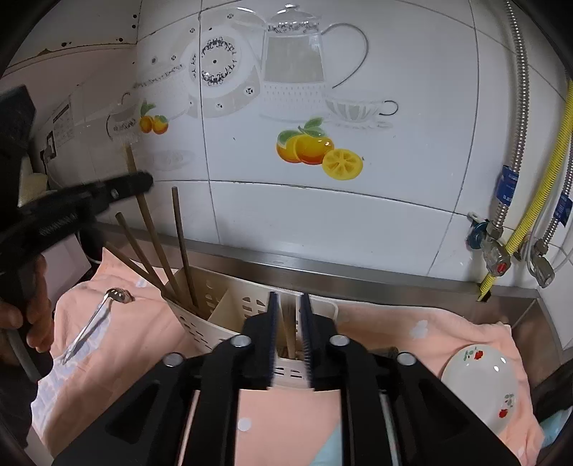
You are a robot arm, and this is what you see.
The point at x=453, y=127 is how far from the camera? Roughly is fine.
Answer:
6 inches
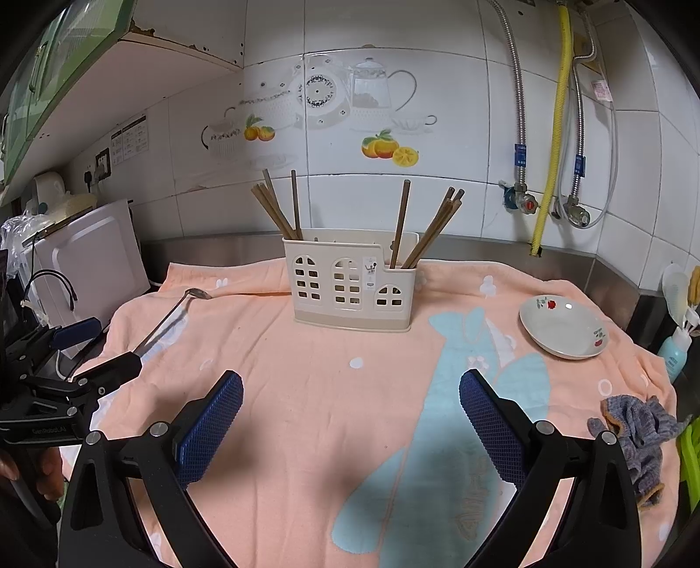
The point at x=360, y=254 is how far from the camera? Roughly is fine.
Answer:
14 inches
